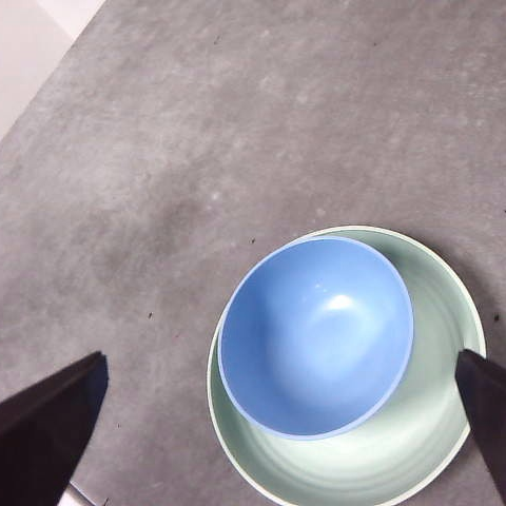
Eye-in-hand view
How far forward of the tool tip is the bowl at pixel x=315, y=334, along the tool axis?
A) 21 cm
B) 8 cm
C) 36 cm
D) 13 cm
A
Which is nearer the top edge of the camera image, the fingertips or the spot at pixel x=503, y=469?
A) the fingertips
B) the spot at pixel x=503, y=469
A
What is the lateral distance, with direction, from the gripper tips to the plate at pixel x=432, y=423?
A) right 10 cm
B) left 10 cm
A
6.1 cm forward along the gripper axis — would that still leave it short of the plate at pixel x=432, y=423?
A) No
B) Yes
B
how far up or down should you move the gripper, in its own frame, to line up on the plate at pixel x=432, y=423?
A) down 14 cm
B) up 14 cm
A
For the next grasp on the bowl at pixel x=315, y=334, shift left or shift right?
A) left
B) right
B
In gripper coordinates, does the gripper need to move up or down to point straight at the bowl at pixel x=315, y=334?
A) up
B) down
B
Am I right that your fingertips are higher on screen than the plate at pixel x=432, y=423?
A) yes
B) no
A
